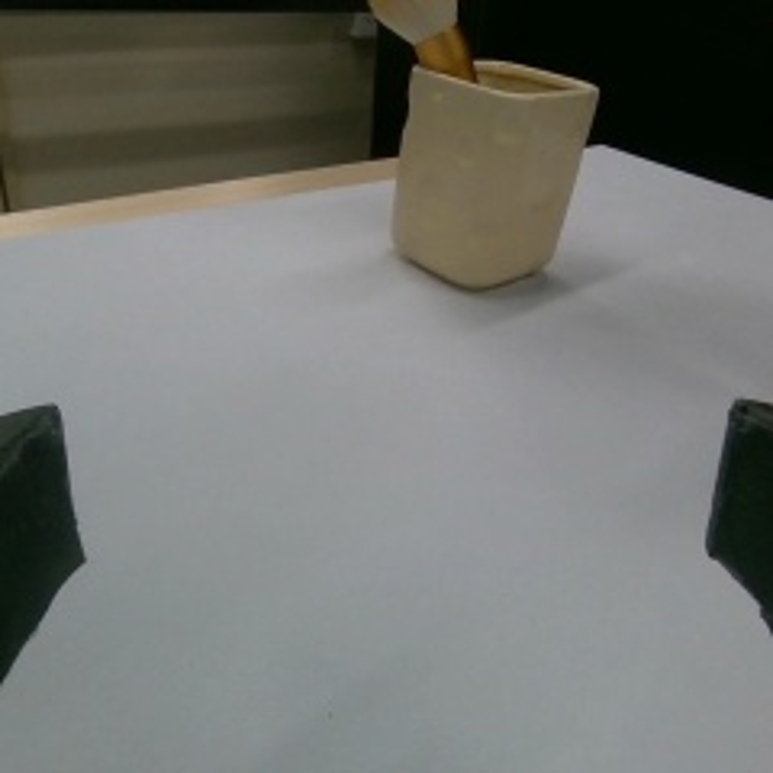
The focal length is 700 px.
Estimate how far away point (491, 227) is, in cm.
37.4
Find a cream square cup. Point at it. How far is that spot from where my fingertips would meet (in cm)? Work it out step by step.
Where the fingertips would meet: pixel (382, 433), depth ≈ 11.4 cm
Cream square cup: pixel (494, 133), depth ≈ 34.8 cm
Forward = object depth - fingertip depth = 34.8 - 11.4 = 23.4 cm
Right of the fingertips ≈ 7.6 cm
Down from the fingertips ≈ -13.4 cm
Distance = √(forward² + right² + down²) = √(23.4² + 7.6² + (-13.4)²) = 28.0 cm
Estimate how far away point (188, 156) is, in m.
1.642
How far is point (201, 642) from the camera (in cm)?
19.9
